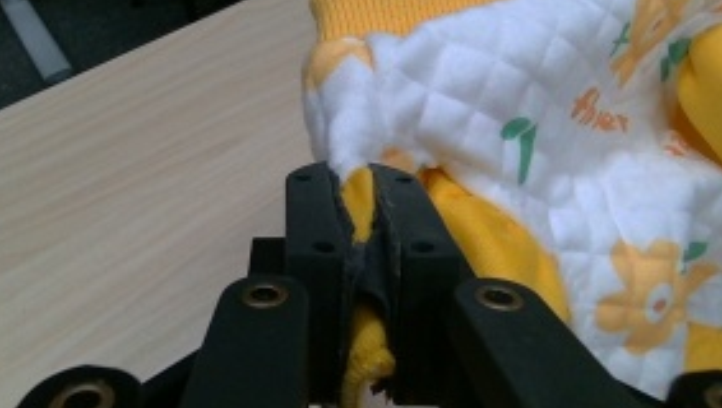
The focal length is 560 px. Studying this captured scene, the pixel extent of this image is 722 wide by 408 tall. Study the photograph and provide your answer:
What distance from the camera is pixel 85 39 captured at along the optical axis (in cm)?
133.6

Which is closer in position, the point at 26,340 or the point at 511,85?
the point at 511,85

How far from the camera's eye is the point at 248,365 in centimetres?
5.9

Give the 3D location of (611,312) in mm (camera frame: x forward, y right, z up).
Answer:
(130, 55, -24)

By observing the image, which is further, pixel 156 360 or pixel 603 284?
pixel 156 360

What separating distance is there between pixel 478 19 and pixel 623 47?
1.59 inches

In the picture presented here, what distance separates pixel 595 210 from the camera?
0.439ft

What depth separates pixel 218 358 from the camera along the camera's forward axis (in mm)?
60

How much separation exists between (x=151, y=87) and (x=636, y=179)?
28.9cm

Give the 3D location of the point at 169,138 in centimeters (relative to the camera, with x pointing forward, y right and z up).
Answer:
(31.6, -11.3, 3.8)

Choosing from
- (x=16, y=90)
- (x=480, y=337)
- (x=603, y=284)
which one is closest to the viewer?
(x=480, y=337)

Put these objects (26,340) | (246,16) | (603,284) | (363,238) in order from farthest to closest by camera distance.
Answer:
1. (246,16)
2. (26,340)
3. (603,284)
4. (363,238)

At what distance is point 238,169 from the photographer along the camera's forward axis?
1.001 feet

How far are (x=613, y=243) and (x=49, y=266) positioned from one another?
250 mm

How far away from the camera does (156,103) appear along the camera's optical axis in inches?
13.08

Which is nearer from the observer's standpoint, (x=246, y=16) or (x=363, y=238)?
(x=363, y=238)

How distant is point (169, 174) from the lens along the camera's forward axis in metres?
0.300

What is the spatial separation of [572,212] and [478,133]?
34 millimetres

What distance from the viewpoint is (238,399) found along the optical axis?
0.179 ft

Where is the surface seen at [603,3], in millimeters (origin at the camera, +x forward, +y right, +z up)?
(123, 52, 43)

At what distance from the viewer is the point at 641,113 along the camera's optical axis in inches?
6.01

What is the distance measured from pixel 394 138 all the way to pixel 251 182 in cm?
20.0

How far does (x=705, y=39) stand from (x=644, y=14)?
2.9 cm
